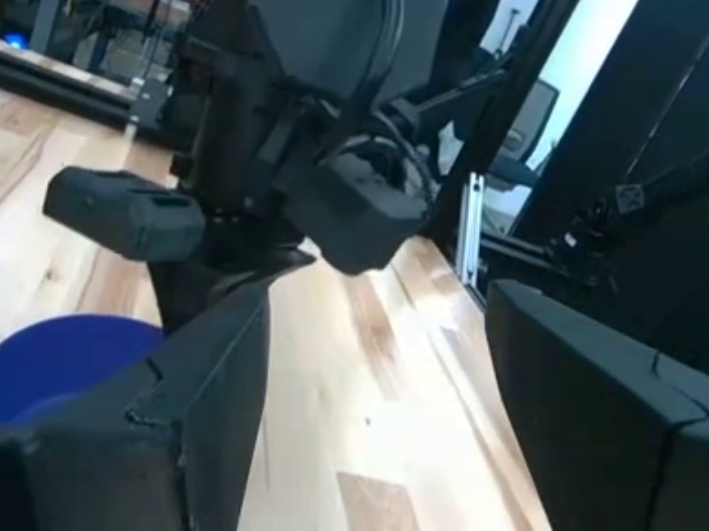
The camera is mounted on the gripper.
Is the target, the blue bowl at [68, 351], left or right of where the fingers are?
left
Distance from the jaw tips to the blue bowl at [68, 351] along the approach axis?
around 6.3 inches
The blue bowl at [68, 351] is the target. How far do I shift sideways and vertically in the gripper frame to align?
left: 5.7 inches, then down: 4.5 inches
